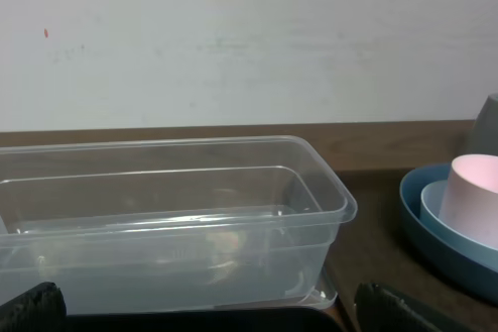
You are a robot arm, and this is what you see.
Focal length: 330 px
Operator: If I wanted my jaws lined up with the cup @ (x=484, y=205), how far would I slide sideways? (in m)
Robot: right: 0.235
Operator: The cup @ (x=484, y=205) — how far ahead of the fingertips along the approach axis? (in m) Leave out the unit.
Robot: 0.168
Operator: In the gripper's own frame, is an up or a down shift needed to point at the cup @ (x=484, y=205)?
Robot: down
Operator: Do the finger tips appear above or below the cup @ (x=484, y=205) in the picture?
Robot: below
